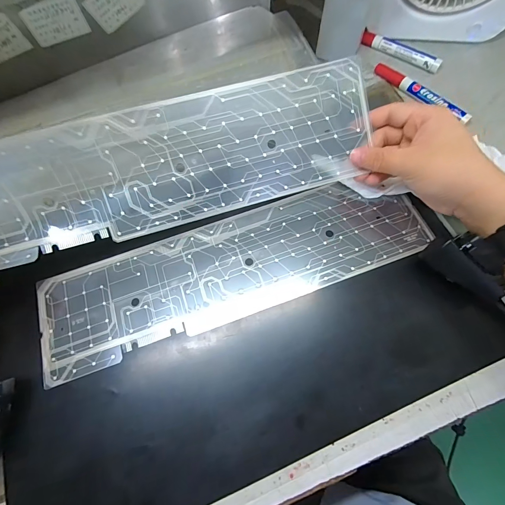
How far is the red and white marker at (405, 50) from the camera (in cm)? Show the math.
Edge pixels: (362, 36), (439, 68)
Actual size across the line of sight ≈ 11.7 cm
Apparent size = √((439 - 362)² + (68 - 36)²) = 83 px
Focal length ≈ 300 px
Depth = focal length × actual size / apparent size = 300 × 11.7 / 83 = 42.3 cm
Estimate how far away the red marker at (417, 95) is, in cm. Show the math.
Edge pixels: (375, 66), (468, 121)
Actual size across the line of sight ≈ 14.1 cm
Apparent size = √((468 - 375)² + (121 - 66)²) = 108 px
Depth = focal length × actual size / apparent size = 300 × 14.1 / 108 = 39.2 cm
